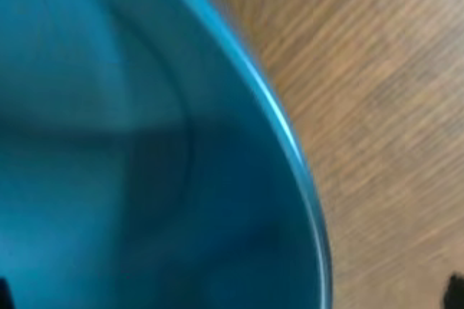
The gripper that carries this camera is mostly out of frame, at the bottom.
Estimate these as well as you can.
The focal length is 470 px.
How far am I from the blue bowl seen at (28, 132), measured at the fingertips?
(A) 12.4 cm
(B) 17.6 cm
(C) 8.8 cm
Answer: (C)
